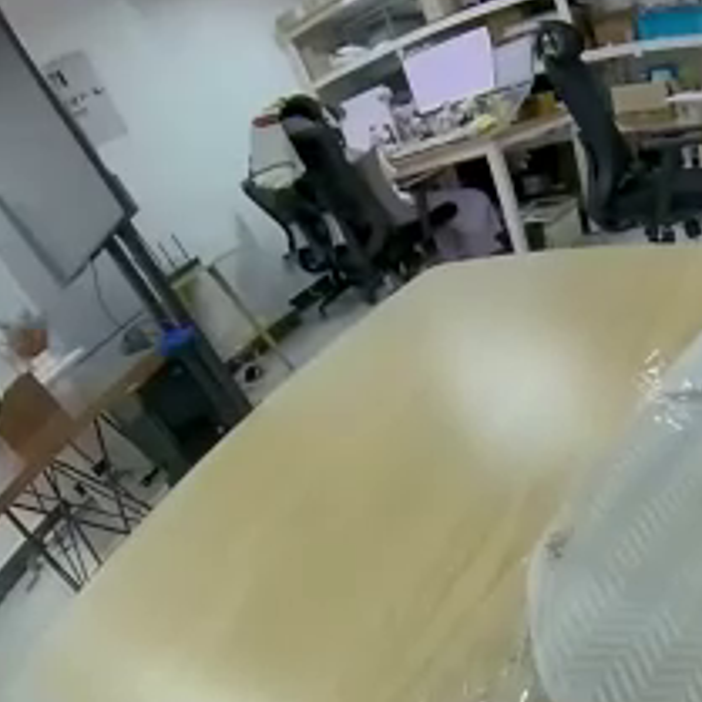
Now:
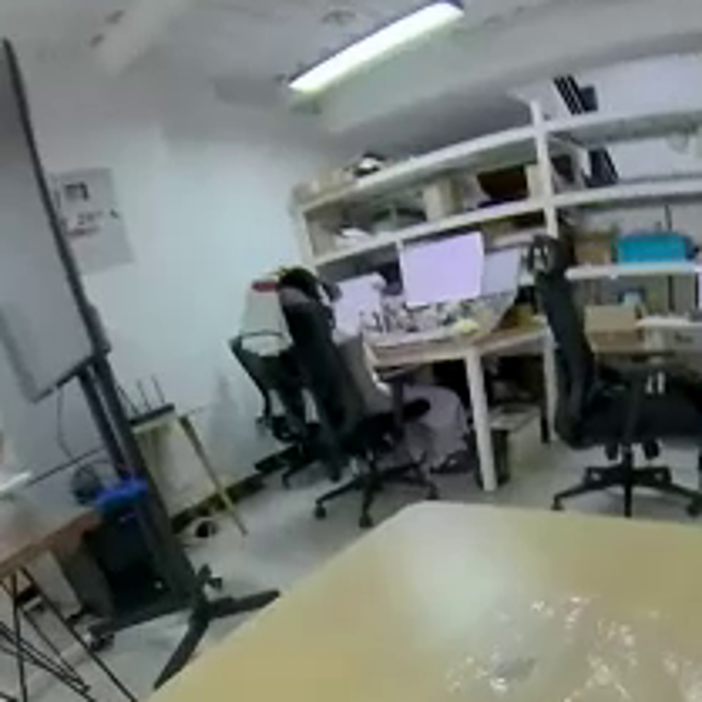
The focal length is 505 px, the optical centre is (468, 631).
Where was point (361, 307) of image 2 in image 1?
[370, 122]
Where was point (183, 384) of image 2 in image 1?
[203, 236]
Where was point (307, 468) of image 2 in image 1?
[341, 295]
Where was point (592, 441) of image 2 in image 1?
[629, 224]
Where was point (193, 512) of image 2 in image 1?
[238, 358]
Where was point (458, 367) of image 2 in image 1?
[481, 166]
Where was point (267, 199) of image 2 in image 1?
[251, 37]
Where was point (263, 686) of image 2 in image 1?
[330, 388]
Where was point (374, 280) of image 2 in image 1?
[379, 93]
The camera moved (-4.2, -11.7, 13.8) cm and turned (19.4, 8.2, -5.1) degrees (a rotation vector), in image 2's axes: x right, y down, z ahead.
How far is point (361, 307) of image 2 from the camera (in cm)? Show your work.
In image 1: (370, 122)
Lens distortion: too large to triangulate
Depth ≈ 274.0 cm
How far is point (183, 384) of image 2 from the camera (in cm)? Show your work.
In image 1: (203, 236)
Lens distortion: too large to triangulate
Depth ≈ 263.9 cm
